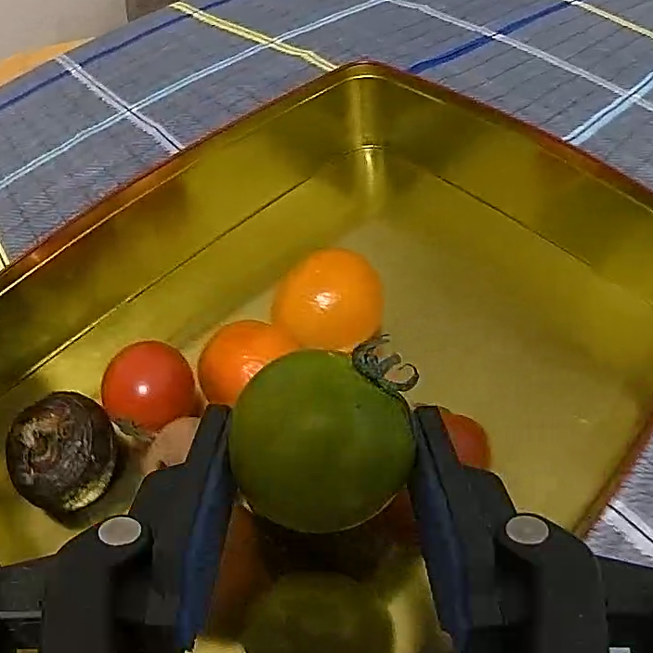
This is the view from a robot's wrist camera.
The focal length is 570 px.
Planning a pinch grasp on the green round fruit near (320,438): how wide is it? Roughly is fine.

approximately 3 cm

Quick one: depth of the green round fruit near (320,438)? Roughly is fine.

approximately 10 cm

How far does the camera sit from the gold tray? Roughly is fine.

approximately 20 cm

